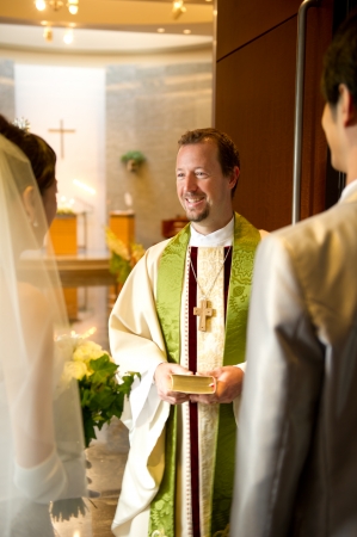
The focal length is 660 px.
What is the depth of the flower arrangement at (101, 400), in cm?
229.3
